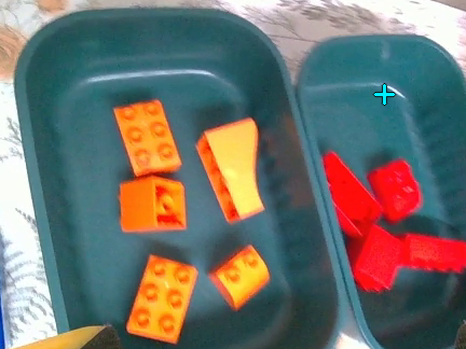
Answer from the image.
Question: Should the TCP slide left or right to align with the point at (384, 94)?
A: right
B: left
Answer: A

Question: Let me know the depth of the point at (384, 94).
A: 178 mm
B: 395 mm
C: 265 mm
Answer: B

